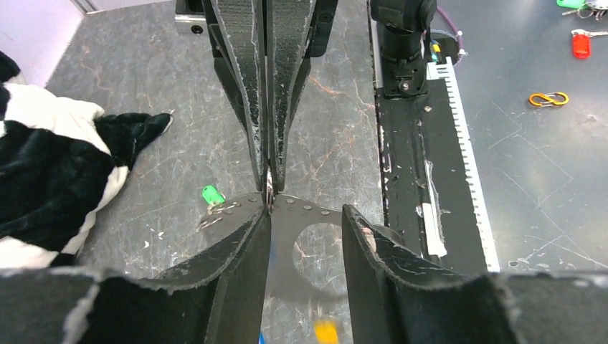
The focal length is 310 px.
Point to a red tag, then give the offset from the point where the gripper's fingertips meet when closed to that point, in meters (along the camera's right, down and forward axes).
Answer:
(581, 44), offset (0.437, -0.224, 0.341)

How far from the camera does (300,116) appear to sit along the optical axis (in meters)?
0.523

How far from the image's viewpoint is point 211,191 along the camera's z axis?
48.1 centimetres

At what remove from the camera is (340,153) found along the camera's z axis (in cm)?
47.9

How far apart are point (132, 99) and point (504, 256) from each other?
68.2 cm

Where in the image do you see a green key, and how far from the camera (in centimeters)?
(210, 195), 47.9 centimeters

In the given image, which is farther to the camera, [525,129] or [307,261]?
[525,129]

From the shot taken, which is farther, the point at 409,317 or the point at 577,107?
the point at 577,107

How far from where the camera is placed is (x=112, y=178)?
1.554 feet

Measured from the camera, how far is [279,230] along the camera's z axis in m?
0.439

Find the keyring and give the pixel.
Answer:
(269, 190)

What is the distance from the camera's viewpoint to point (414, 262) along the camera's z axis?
83 millimetres

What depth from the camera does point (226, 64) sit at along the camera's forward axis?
0.154 meters

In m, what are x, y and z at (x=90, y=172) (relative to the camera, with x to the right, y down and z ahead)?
(-0.310, -0.001, 0.436)

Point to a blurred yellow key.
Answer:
(326, 331)

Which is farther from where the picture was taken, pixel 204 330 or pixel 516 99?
pixel 516 99

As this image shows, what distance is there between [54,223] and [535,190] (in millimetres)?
626

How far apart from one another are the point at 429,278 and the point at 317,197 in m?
0.384

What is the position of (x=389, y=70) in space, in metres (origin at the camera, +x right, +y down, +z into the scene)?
(0.137, -0.174, 0.524)

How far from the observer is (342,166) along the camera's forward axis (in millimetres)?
468

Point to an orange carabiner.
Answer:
[548,99]

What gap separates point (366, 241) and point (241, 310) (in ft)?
0.140
